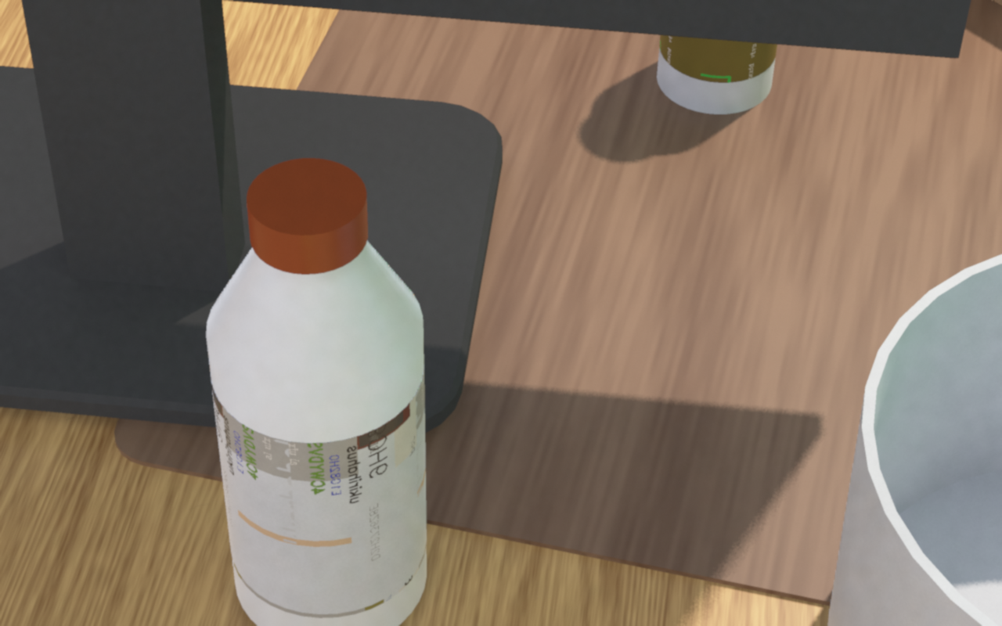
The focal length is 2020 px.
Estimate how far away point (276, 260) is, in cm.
50.4
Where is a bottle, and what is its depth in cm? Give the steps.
Position in the image: (320, 409)
Edges: (212, 394), (424, 390)
Size in pixels = sqrt((424 - 212)^2 + (394 - 390)^2) = 212 px
Real size ≈ 5.6 cm
Distance = focal length * real size / size in pixels = 2020 * 5.6 / 212 = 53.4 cm
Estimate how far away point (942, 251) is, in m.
0.718
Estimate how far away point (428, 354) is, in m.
0.662
